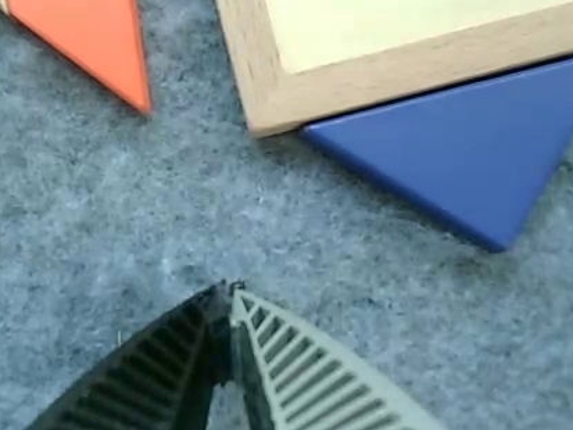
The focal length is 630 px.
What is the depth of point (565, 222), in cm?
13.1
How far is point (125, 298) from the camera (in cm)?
13.3
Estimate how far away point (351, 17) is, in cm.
13.3
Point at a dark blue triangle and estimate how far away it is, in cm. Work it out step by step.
Location: (466, 147)
Edges: (458, 87), (499, 251)
Size in the image = sqrt((499 - 458)^2 + (251 - 87)^2) = 169 px
Actual size ≈ 3.3 cm
Distance = focal length * actual size / size in the image = 630 * 3.3 / 169 = 12.3 cm
